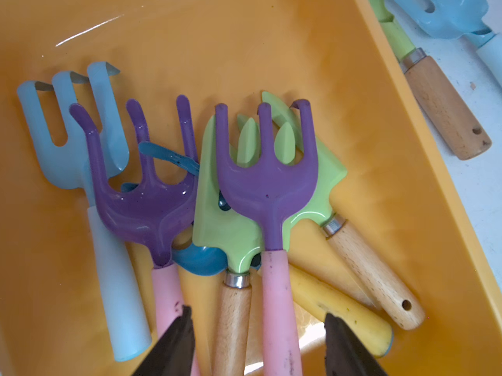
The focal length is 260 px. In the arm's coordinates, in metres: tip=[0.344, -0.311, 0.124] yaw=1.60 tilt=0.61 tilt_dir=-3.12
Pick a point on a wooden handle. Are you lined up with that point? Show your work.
Wooden handle: at (443, 105)
Spot straight below the gripper: (255, 275)
Gap right in the image: about 0.145 m
Gap up in the image: about 0.121 m
Image right, in the arm's axes = (cos(yaw), sin(yaw)) = (cos(1.60), sin(1.60)) = (-0.029, 1.000)
Image up, in the arm's axes = (-sin(yaw), cos(yaw)) = (-1.000, -0.029)
Move = gap right * image right + gap up * image up = 0.145 * (-0.029, 1.000) + 0.121 * (-1.000, -0.029) = (-0.125, 0.141) m
New position = tip + move = (0.344, -0.311) + (-0.125, 0.141) = (0.219, -0.170) m
Distance to move = sqrt((-0.125)^2 + 0.141^2) = 0.188 m
Lined up (within 0.02 m)? 0.188 >= 0.02, so no
